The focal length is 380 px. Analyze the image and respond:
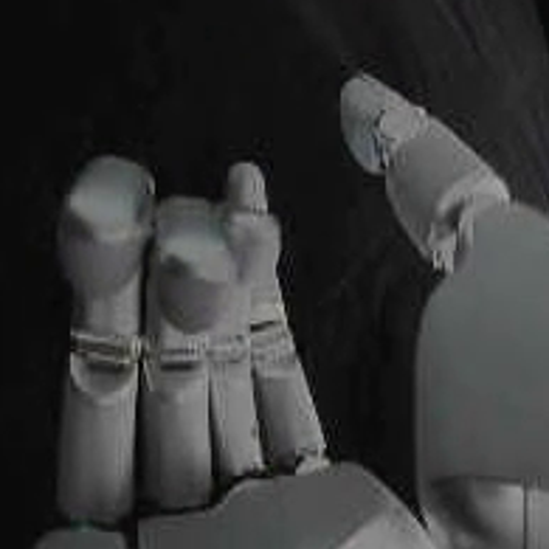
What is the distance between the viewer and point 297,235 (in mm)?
682

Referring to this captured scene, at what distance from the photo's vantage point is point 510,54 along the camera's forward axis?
5.185ft

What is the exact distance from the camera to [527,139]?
5.541 ft

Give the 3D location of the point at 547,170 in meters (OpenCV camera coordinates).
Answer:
(1.663, -0.507, 1.914)

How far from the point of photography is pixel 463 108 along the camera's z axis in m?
1.177

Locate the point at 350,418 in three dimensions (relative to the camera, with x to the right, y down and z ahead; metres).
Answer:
(0.145, 0.227, 0.721)

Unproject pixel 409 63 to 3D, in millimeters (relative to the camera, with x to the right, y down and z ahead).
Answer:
(369, -474, 955)

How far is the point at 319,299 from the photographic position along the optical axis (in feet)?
2.289

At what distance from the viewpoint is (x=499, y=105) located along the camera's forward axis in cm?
144.0

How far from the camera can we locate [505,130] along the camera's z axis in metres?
1.465

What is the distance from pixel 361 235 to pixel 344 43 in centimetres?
35.3

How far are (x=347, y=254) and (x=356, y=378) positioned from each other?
19.9 cm

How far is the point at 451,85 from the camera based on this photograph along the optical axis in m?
1.132

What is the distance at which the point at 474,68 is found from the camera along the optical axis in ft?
4.154
